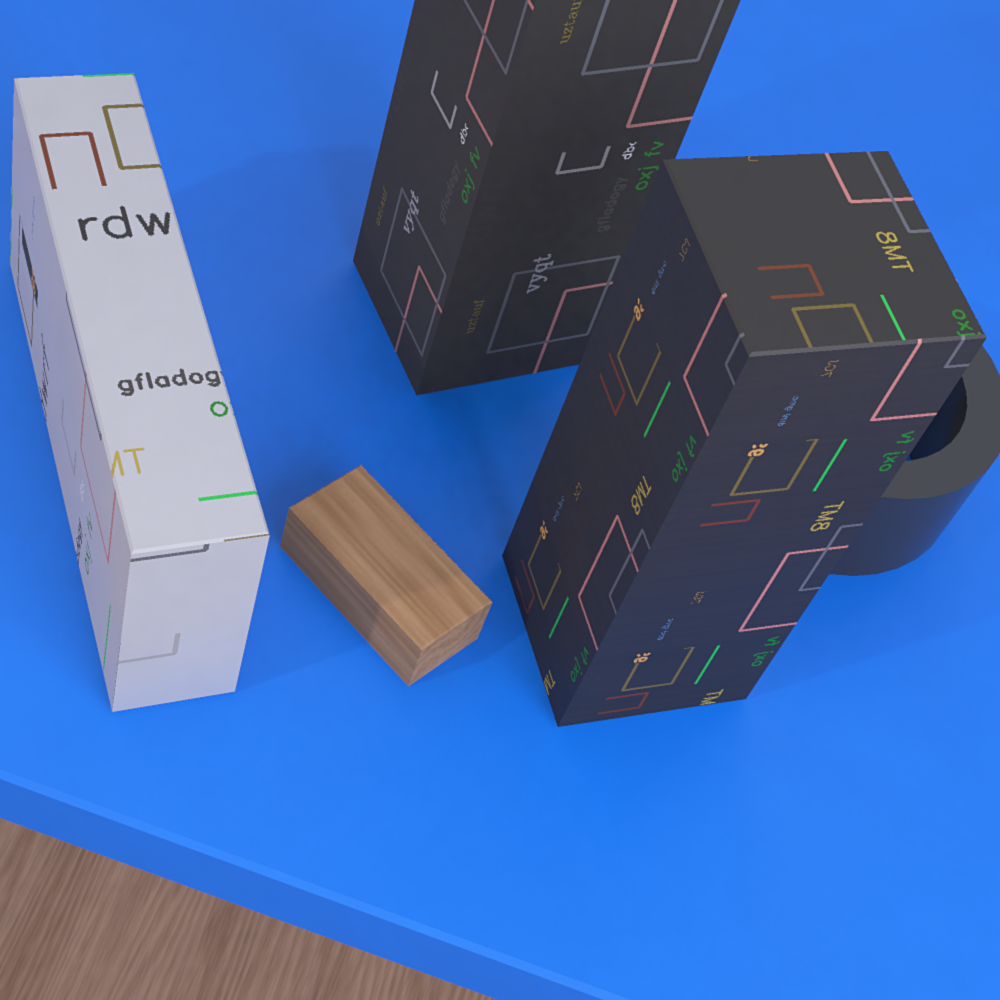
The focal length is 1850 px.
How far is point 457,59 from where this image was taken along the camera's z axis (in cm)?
57.9

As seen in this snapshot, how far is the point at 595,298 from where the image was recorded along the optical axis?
0.661 m

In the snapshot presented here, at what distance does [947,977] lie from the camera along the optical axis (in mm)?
579

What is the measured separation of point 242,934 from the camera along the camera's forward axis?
4.514 ft

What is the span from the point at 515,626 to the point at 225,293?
167mm

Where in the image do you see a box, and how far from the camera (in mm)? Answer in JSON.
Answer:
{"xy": [731, 425], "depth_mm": 475}

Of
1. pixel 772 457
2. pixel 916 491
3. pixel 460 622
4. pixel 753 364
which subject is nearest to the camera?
pixel 753 364

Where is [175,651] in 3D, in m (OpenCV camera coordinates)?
(-0.096, 0.045, 0.548)

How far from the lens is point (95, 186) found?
57.1 centimetres

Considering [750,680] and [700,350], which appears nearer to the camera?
[700,350]

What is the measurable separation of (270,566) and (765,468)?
0.617ft

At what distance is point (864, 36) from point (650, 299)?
0.405 m

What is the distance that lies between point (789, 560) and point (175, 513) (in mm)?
179

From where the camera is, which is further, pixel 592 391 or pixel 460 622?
pixel 460 622

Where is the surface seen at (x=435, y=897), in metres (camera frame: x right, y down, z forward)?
(-0.019, 0.119, 0.556)

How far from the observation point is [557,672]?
23.40 inches

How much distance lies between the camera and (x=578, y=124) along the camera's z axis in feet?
1.893

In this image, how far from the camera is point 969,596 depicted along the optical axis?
67.1 centimetres
